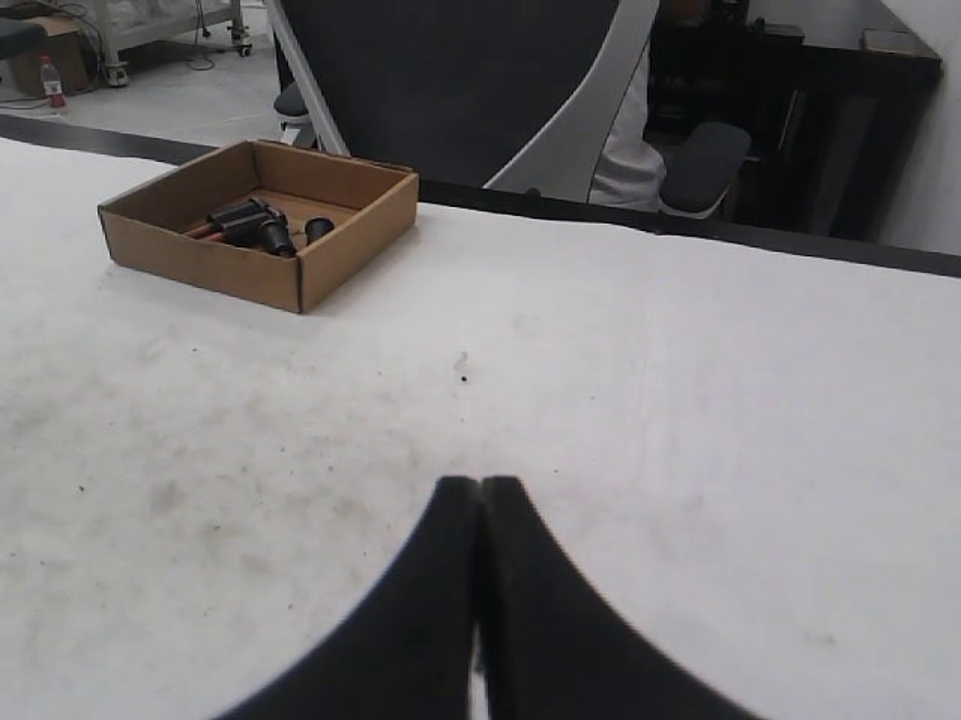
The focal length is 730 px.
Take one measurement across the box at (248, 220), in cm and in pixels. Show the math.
True size ≈ 17.4 cm
Endpoints: (122, 195), (385, 247)
Size in the image = √((385 − 122)² + (247 − 195)²) = 268 px
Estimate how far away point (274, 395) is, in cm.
38.6
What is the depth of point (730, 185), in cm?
100.2
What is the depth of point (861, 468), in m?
0.361
